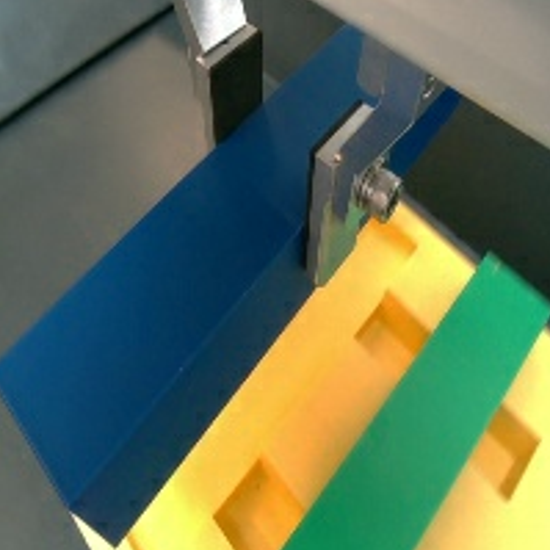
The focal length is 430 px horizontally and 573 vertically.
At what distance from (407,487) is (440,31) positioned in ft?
0.492

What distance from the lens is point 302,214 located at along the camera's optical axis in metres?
0.125

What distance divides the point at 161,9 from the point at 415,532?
1.423ft

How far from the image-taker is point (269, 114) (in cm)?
14.4

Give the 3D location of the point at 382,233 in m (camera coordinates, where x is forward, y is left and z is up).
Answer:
(0.284, -0.070, 0.020)

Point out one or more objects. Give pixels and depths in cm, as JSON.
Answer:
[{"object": "yellow board", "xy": [255, 501], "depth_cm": 22.1}, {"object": "green bar", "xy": [421, 460], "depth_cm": 18.3}]

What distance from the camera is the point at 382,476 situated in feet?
0.591

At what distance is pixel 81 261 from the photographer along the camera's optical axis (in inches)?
12.51

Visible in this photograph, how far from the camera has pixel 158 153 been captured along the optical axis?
14.49 inches

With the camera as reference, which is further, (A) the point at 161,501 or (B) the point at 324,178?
(A) the point at 161,501

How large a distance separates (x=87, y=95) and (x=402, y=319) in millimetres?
322

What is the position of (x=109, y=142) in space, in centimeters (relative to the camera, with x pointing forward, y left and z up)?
(37.3, 14.5, 8.7)

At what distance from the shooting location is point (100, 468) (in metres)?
0.092

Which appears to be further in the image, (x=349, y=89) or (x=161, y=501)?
(x=161, y=501)

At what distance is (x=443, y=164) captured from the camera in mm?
323

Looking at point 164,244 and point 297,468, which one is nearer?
point 164,244

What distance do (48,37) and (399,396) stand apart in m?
0.389

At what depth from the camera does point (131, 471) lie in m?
0.101
